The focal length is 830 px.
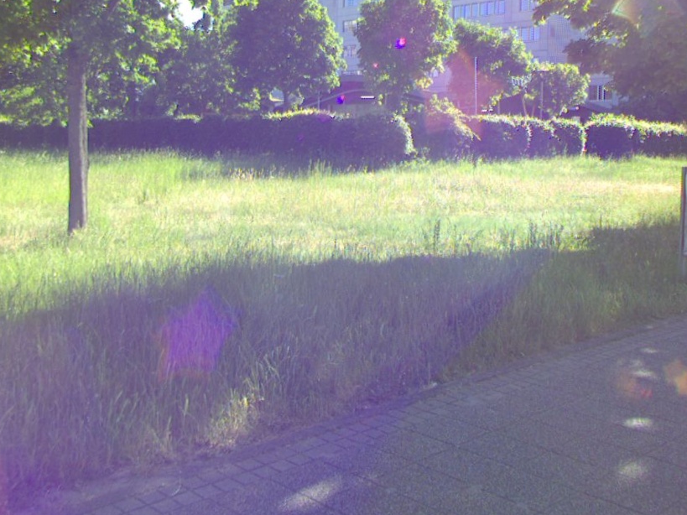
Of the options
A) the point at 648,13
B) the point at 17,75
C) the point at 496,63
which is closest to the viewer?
the point at 648,13

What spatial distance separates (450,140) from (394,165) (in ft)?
13.8

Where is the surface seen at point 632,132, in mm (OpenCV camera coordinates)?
(14887, -6303, 44173)

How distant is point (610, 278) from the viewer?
7.83 meters

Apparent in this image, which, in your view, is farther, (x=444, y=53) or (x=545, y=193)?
(x=444, y=53)

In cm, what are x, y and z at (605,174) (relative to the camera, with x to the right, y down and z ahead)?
(947, -298, 3118)

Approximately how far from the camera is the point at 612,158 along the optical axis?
127 ft

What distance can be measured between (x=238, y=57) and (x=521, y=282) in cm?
3416

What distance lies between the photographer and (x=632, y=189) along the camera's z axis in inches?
960

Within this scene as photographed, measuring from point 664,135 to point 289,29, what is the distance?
22228mm

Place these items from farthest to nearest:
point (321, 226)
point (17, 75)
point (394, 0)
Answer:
1. point (394, 0)
2. point (17, 75)
3. point (321, 226)

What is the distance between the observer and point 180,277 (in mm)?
6131

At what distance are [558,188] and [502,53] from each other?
1643cm

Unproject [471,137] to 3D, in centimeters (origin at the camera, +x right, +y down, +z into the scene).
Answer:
(522, -478, 3464)

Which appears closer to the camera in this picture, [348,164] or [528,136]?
[348,164]

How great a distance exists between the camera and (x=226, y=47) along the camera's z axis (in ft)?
145

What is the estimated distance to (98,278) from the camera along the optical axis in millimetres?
6545

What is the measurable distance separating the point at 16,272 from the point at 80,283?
813mm

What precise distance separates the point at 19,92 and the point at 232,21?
13.9 metres

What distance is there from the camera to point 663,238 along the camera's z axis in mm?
12793

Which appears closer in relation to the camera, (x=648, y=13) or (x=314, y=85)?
(x=648, y=13)

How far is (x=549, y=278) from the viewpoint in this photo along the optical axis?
7.18m

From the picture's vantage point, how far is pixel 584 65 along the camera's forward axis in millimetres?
12967
